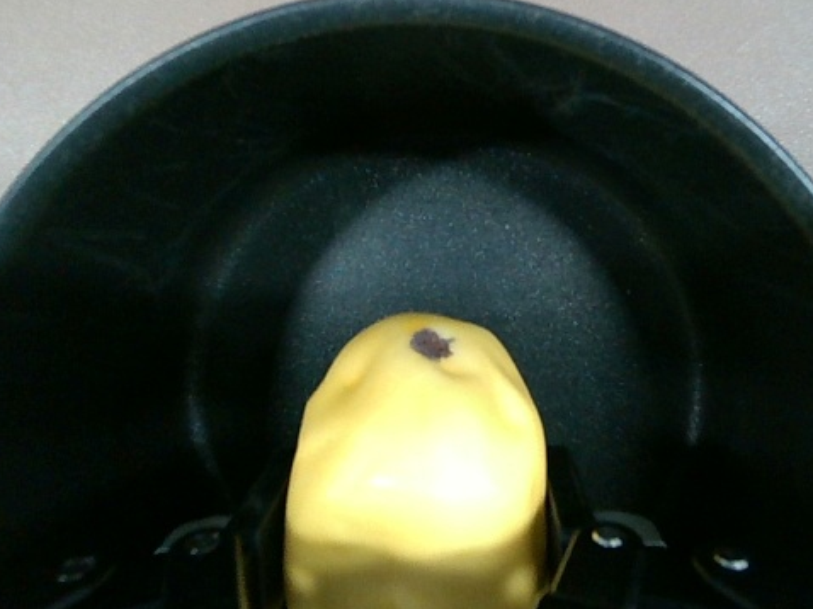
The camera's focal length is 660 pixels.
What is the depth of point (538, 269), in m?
0.19
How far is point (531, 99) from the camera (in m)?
0.15
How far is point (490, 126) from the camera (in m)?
0.18
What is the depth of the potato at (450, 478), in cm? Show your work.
Actual size ≈ 5.1 cm
Edges: (289, 478), (546, 478)
Size in the image = 546 - 289 = 257 px
Distance from the camera = focal length × actual size / size in the image = 660 × 5.1 / 257 = 13.1 cm
